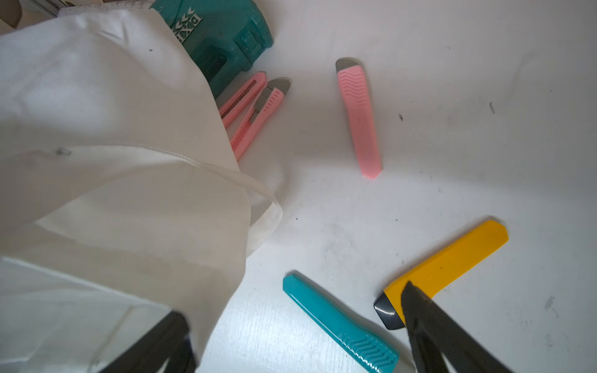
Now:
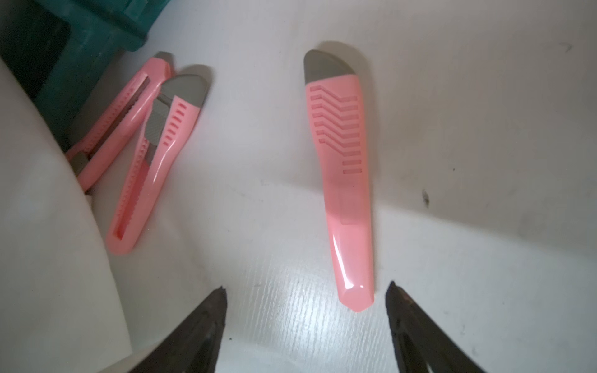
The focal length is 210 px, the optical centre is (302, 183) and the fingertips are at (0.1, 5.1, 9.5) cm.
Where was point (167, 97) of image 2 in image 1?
[267, 88]
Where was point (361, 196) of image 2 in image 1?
[368, 115]
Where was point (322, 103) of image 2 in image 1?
[346, 78]
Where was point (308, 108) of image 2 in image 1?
[339, 82]
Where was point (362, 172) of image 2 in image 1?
[367, 104]
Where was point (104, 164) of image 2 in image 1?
[228, 121]
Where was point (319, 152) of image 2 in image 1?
[345, 98]
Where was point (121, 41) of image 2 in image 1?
[244, 64]
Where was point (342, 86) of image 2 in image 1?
[355, 70]
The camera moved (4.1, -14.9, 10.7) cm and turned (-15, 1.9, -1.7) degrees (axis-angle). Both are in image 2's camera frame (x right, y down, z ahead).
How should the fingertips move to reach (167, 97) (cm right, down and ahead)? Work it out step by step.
Same point in image 1: (267, 88)
Lens distortion: small, but non-square pixels can throw off triangulation
Depth ≈ 15.1 cm
Right of the camera ≈ -9.8 cm
Down from the camera ≈ -5.8 cm
Offset = (right, down, depth) − fingertips = (-9.8, -5.8, 15.1) − (0.1, 5.1, 9.5) = (-9.9, -10.9, 5.6) cm
Would the fingertips close on that exact spot? no
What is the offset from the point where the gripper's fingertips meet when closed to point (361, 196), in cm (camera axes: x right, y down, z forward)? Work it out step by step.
Same point in image 1: (368, 115)
Lens distortion: small, but non-square pixels can throw off triangulation
Depth ≈ 12.8 cm
Right of the camera = (x − centre x) × depth / focal length = (361 − 302) × 12.8 / 210 = 3.6 cm
Down from the camera = (y − centre y) × depth / focal length = (196 − 183) × 12.8 / 210 = 0.8 cm
Offset = (right, down, depth) − fingertips = (3.6, 0.8, 12.8) − (0.1, 5.1, 9.5) = (3.5, -4.3, 3.3) cm
Would the fingertips close on that exact spot? no
